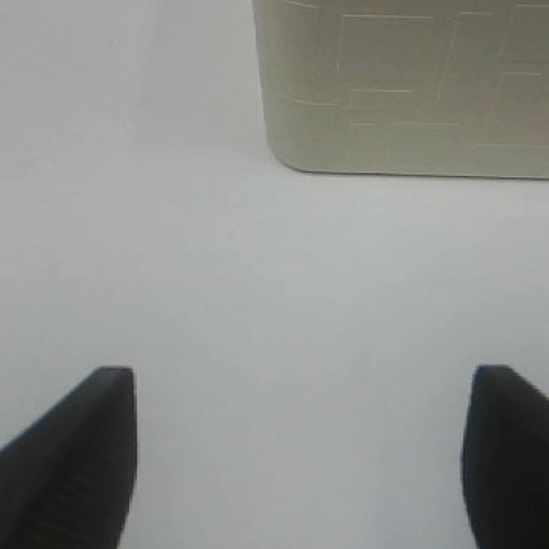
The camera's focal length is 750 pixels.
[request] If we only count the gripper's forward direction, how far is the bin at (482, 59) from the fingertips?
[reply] The forward offset of the bin from the gripper's fingertips along the tool axis is 12.1 in.
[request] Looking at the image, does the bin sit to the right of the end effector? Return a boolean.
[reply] True
